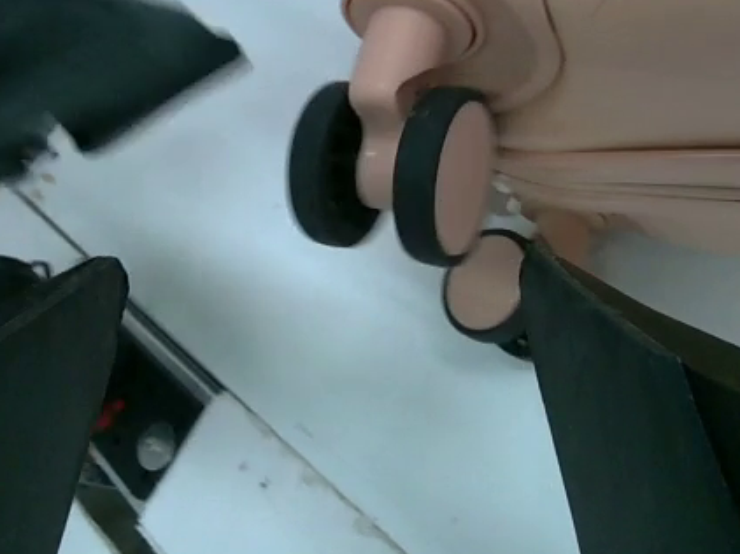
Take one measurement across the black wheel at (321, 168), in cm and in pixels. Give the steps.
Physical size ≈ 2.1 cm
Endpoints: (288, 175), (355, 162)
Apparent size = √((355 − 288)² + (175 − 162)²) = 68 px
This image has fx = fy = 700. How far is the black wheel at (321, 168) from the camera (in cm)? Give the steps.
Distance from the camera = focal length × physical size ÷ apparent size = 700 × 2.1 ÷ 68 = 21.6 cm
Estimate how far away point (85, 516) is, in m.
0.458
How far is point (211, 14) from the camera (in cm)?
62.4
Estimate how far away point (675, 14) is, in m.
0.170
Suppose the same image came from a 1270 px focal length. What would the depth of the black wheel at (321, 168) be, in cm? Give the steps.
Distance from the camera = focal length × physical size ÷ apparent size = 1270 × 2.1 ÷ 68 = 39.2 cm
